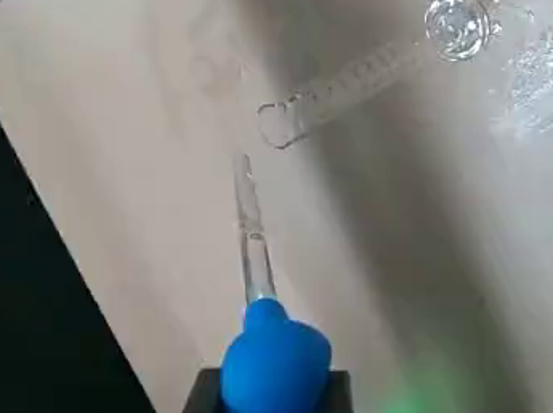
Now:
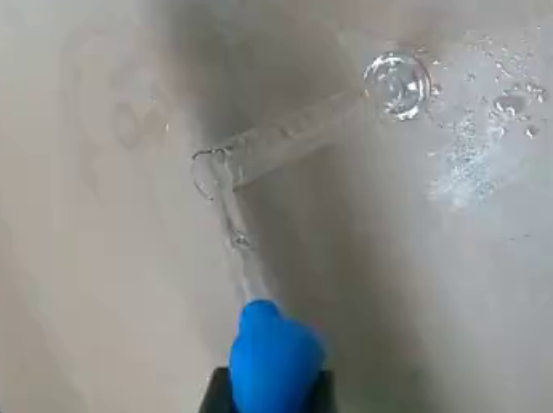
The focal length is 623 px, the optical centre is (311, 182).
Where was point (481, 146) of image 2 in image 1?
[541, 81]
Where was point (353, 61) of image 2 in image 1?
[416, 1]
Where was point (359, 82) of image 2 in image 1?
[421, 24]
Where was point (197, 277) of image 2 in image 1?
[278, 214]
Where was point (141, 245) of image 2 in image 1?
[226, 185]
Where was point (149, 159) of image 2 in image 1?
[228, 105]
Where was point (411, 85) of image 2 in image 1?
[470, 25]
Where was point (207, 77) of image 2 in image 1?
[276, 25]
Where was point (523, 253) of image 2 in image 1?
out of view
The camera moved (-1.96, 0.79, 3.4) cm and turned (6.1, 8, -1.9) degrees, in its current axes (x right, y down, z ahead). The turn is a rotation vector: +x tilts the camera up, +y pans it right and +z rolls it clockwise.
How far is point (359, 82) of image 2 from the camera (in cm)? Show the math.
Same point in image 1: (421, 24)
Lens distortion: small
Without the rotation = (421, 24) rotated by (-6.1, -8, 1.9) degrees = (335, 97)
Shift in x = 335 - 359 = -24 px
Pixels from centre = 335 - 311 = 24 px
Depth = (focal length * move right - pixels from centre * move ahead) / shift = (623 * (-1.96) - 24 * 3.4) / (-24) = (-1221.08 - 81.6) / (-24) = -1302.68 / (-24) = 54.3 cm
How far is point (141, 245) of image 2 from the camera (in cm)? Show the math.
Same point in image 1: (226, 185)
Lens distortion: small
Without the rotation = (226, 185) rotated by (-6.1, -8, 1.9) degrees = (133, 248)
Shift in x = 133 - 141 = -8 px, too small to triangulate
Depth: about 81.3 cm
